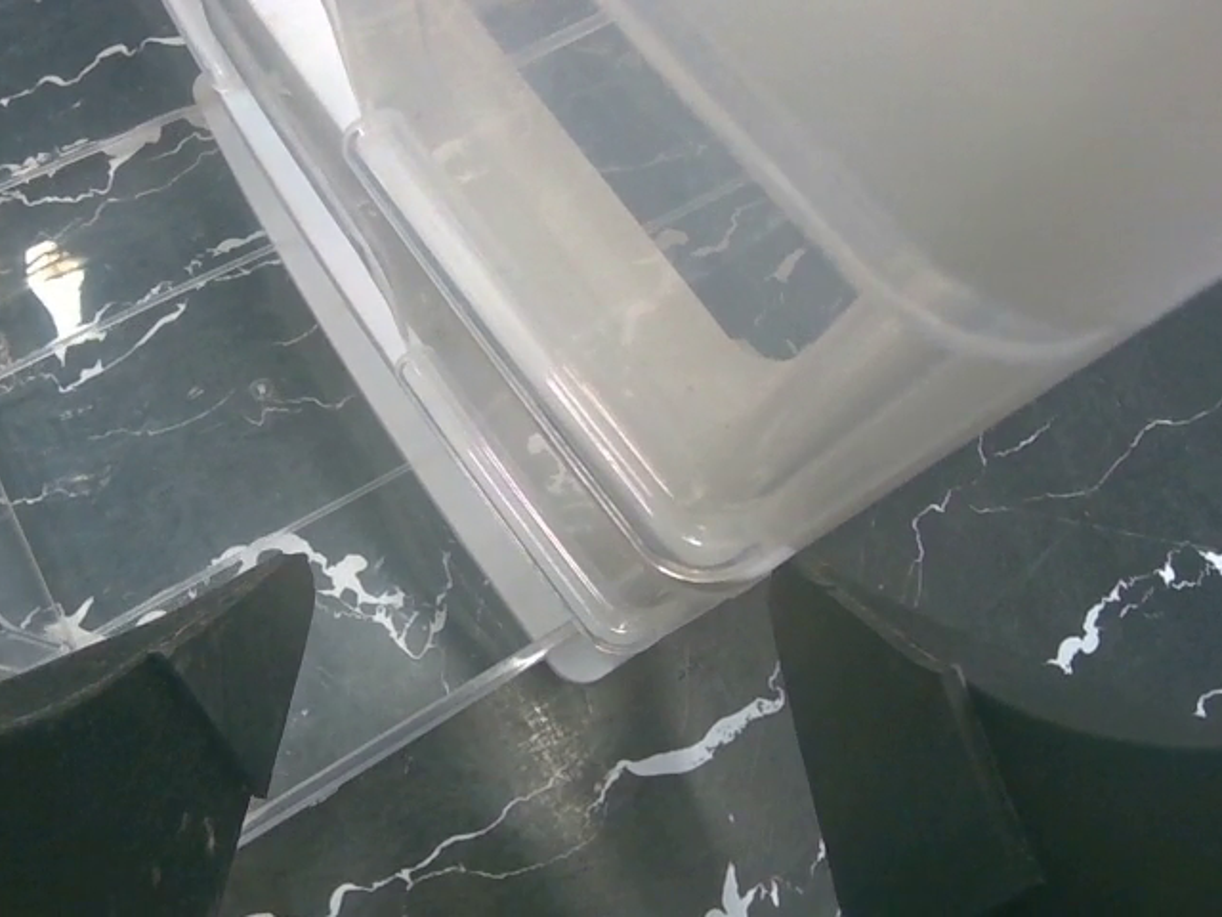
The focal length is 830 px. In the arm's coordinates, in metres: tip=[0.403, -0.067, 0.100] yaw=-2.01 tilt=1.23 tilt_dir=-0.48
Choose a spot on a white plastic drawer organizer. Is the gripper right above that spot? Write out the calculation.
White plastic drawer organizer: at (94, 304)
Spot straight below the gripper: (505, 641)
Error right in the picture: about -0.126 m
Error up in the picture: about 0.100 m
Picture right, in the arm's axes = (cos(yaw), sin(yaw)) = (cos(-2.01), sin(-2.01)) = (-0.425, -0.905)
Picture up, in the arm's axes = (-sin(yaw), cos(yaw)) = (0.905, -0.425)
Move = error right * picture right + error up * picture up = -0.126 * (-0.425, -0.905) + 0.100 * (0.905, -0.425) = (0.144, 0.072) m
Target = tip + move = (0.403, -0.067) + (0.144, 0.072) = (0.547, 0.005) m
Distance to move = sqrt(0.144^2 + 0.072^2) = 0.161 m
Lined up (within 0.02 m)? 0.161 >= 0.02, so no
